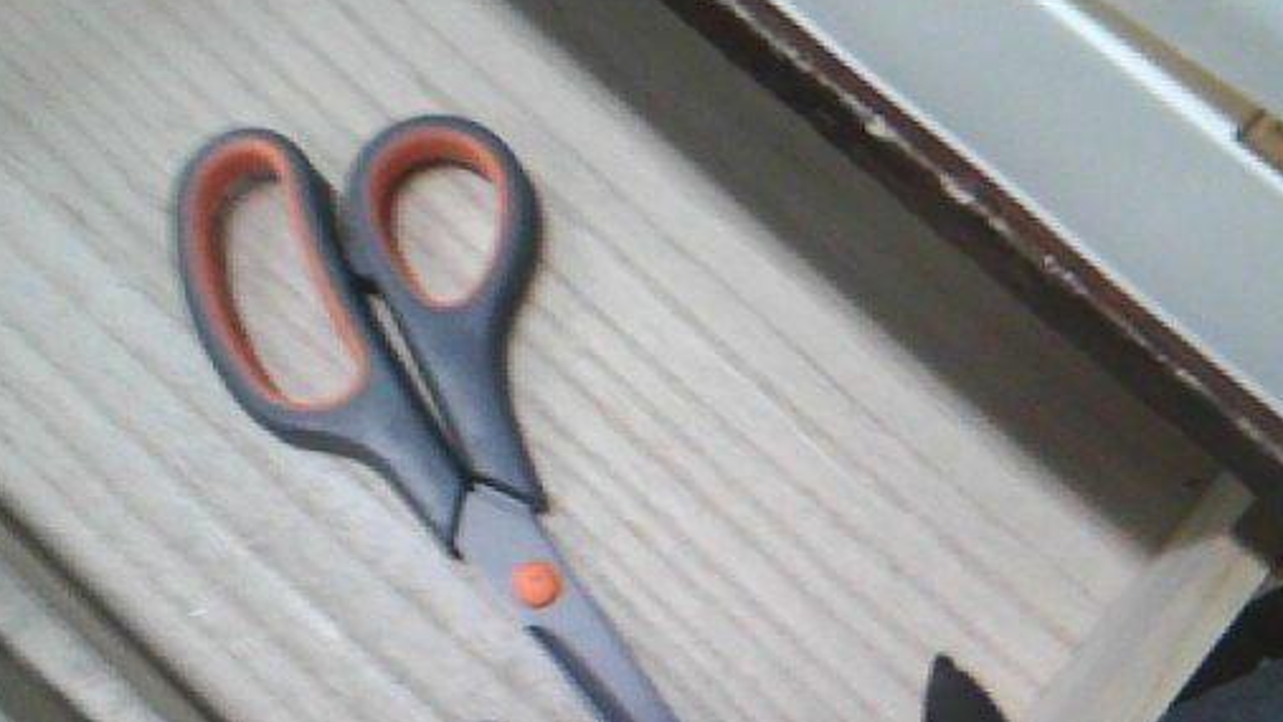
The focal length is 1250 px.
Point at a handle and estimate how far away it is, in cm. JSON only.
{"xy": [373, 421], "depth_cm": 25.4}
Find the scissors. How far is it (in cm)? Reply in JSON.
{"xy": [465, 472], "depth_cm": 25.5}
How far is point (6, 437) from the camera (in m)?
0.25
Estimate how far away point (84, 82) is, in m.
0.28
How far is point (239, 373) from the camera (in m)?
0.26
